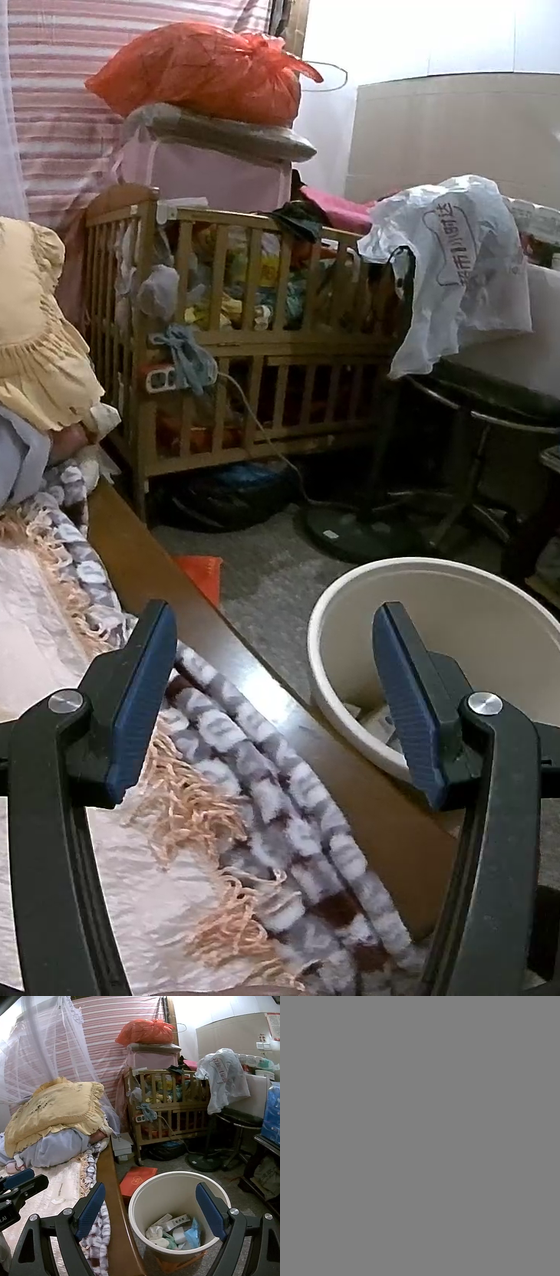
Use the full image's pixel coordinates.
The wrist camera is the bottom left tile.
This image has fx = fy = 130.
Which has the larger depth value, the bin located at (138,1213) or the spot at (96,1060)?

The spot at (96,1060)

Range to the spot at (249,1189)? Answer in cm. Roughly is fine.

Approximately 66 cm

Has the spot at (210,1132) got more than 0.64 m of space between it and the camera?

Yes

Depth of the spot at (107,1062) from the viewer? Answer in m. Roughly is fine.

Approximately 1.43 m

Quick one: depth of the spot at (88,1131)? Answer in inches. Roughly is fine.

Approximately 21 in

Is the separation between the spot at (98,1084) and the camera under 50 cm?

No

